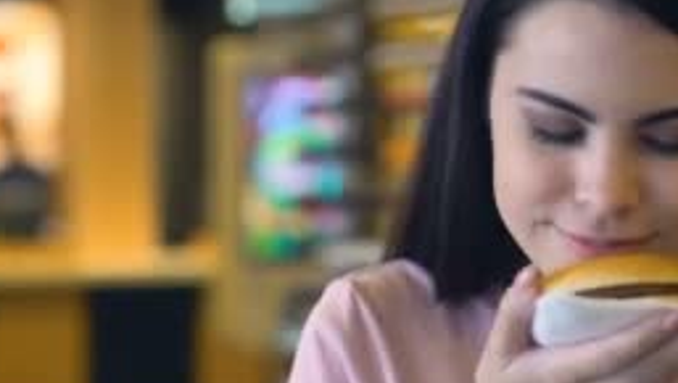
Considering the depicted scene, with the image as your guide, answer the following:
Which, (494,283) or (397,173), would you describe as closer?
(494,283)

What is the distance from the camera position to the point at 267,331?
45.0ft

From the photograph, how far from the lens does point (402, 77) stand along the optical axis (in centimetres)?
469

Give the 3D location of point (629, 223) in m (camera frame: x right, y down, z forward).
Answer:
(0.16, 0.02, 1.41)

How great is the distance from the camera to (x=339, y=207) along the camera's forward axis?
4.59 meters

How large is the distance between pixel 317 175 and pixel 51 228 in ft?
41.9

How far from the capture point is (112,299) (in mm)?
14942

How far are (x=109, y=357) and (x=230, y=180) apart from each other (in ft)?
5.61

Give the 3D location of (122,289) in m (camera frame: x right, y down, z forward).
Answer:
(-1.28, 0.58, 14.93)

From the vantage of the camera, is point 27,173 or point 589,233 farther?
point 27,173

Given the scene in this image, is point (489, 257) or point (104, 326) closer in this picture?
point (489, 257)

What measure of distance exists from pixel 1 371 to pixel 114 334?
70 cm

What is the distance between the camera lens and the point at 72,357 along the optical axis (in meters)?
14.9

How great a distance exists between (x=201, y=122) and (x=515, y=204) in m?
19.5

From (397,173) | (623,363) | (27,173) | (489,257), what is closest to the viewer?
(623,363)

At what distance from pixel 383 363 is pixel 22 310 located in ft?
44.2

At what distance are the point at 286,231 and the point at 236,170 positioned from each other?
0.44m

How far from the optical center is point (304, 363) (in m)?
1.51

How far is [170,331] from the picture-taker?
15.0m

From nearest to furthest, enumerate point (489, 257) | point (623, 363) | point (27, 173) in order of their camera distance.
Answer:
1. point (623, 363)
2. point (489, 257)
3. point (27, 173)

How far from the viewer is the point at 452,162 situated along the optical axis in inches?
62.2

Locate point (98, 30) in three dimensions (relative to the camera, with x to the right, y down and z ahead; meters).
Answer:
(-1.47, -0.99, 15.60)

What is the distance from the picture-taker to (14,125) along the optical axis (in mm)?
20079
